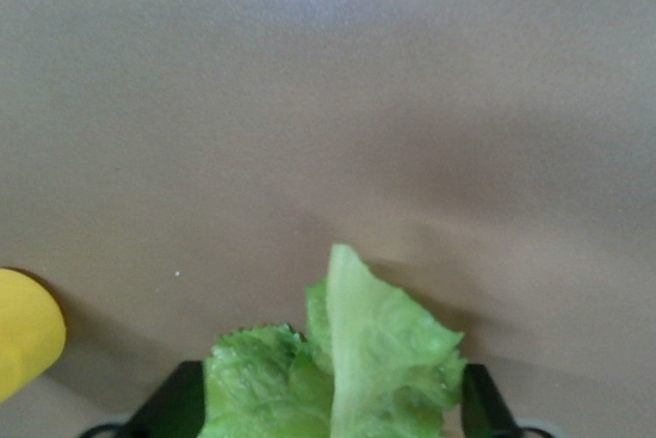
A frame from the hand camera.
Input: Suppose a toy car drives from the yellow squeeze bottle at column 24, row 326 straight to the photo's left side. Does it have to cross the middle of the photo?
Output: no
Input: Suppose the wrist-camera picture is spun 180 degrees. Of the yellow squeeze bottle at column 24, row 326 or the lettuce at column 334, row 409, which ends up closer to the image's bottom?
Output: the yellow squeeze bottle
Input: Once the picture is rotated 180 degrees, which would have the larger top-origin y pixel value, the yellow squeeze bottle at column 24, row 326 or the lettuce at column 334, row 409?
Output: the yellow squeeze bottle
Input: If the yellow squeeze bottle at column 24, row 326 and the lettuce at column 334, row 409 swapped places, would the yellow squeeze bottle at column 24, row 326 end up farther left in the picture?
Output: no
